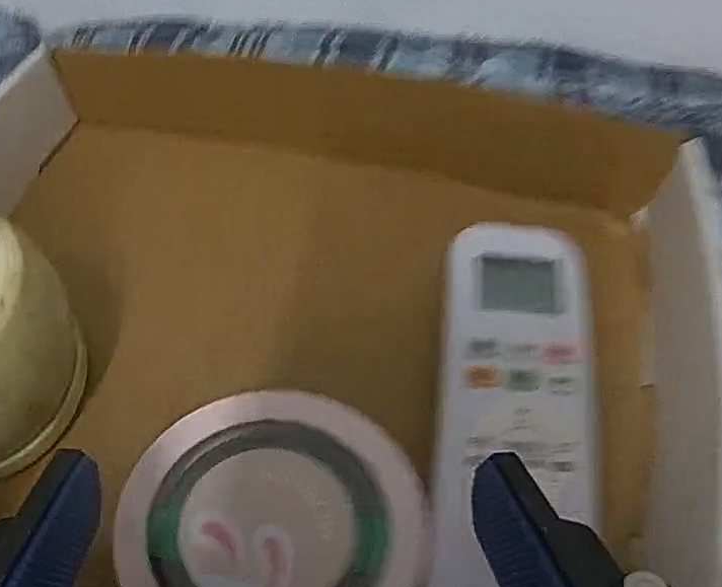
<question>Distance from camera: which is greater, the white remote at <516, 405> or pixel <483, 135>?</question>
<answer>Pixel <483, 135></answer>
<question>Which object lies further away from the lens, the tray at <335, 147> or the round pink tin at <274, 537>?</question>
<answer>The tray</answer>
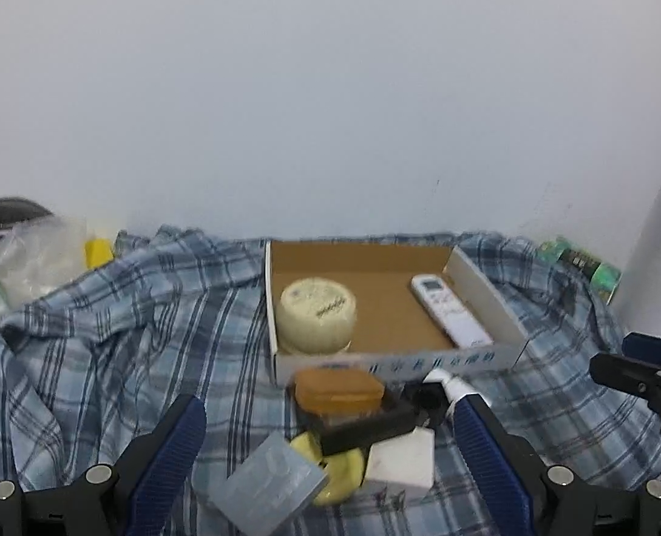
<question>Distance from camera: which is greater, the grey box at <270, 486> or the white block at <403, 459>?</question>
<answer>The white block</answer>
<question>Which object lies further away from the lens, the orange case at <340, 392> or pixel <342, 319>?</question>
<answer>Pixel <342, 319></answer>
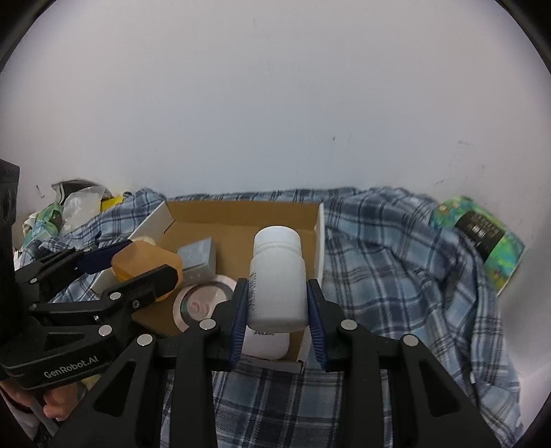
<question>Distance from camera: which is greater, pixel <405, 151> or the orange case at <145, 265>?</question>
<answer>Pixel <405, 151></answer>
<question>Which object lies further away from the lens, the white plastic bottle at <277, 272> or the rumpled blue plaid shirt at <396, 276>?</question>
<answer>The rumpled blue plaid shirt</answer>
